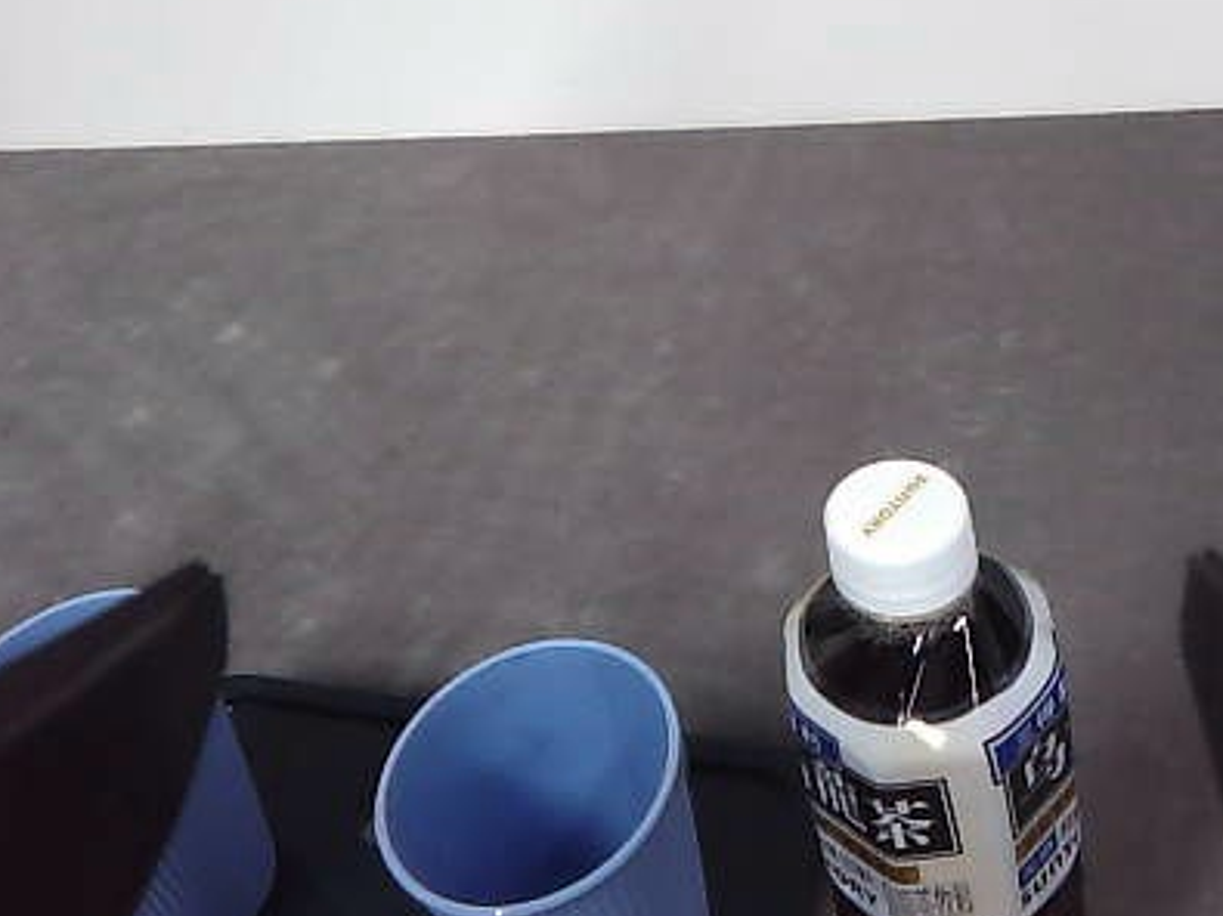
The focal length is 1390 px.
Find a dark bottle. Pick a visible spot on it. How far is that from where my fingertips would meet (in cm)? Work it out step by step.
Where the fingertips would meet: pixel (713, 602), depth ≈ 12.3 cm
Dark bottle: pixel (927, 753), depth ≈ 28.7 cm
Ahead = object depth - fingertip depth = 28.7 - 12.3 = 16.4 cm
Right of the fingertips ≈ 4.5 cm
Down from the fingertips ≈ 7.0 cm
Distance = √(ahead² + right² + down²) = √(16.4² + 4.5² + 7.0²) = 18.4 cm
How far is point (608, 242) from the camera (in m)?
0.75
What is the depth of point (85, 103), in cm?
94.4
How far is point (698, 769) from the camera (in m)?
0.48
